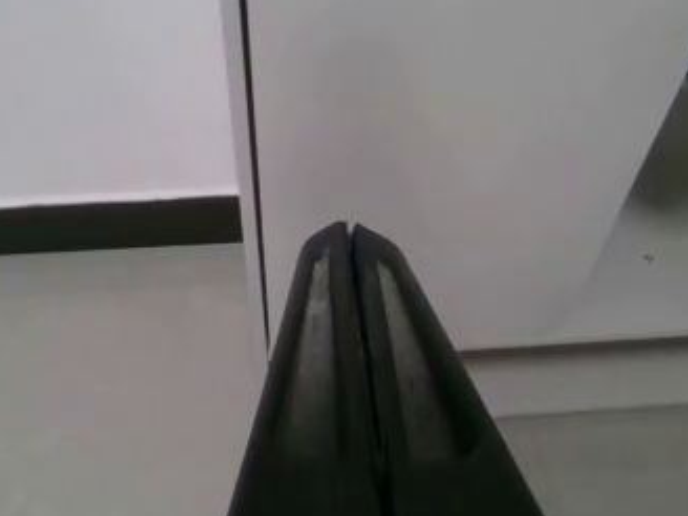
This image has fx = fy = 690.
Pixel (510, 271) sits 16.9 inches from the camera.
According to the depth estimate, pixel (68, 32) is 20.3 inches from the camera.
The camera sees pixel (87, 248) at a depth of 26.3 inches.
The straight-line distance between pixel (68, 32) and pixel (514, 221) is 14.5 inches.
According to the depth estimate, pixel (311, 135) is 12.9 inches from the camera.
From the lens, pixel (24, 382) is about 22.7 inches away.
